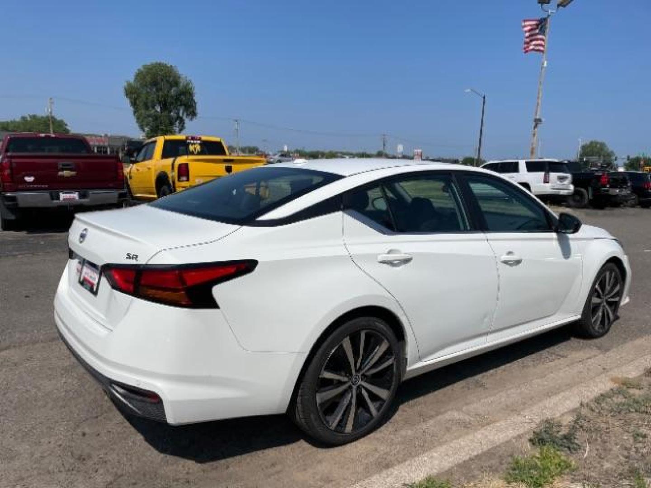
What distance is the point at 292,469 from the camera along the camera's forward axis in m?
2.83

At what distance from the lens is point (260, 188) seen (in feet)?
11.5

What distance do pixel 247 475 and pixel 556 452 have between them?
163 cm

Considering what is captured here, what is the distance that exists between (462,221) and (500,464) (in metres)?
1.57

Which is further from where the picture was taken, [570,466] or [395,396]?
[395,396]

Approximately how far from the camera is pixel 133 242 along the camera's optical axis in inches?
105

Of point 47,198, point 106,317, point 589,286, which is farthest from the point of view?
point 47,198

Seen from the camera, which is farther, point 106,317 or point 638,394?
point 638,394

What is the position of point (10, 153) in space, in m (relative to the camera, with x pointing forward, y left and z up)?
(9.00, 5.23, 1.50)

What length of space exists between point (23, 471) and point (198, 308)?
1.31 m

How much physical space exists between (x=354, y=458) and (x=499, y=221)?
80.7 inches

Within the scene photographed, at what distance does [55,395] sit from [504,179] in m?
3.54

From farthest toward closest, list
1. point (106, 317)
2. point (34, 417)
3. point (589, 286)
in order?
point (589, 286) → point (34, 417) → point (106, 317)

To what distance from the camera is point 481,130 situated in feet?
154

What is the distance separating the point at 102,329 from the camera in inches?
107

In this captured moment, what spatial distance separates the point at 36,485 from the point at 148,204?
180 centimetres

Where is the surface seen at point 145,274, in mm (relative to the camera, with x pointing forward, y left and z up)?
(2498, 830, -143)

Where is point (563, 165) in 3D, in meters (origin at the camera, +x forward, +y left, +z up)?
(21.70, -9.50, 3.14)

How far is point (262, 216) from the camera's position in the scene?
287 centimetres

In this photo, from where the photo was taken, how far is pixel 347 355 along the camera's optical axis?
297 centimetres

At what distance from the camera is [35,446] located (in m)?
2.97

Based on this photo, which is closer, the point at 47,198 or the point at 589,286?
the point at 589,286

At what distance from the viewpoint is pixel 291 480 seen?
274 centimetres
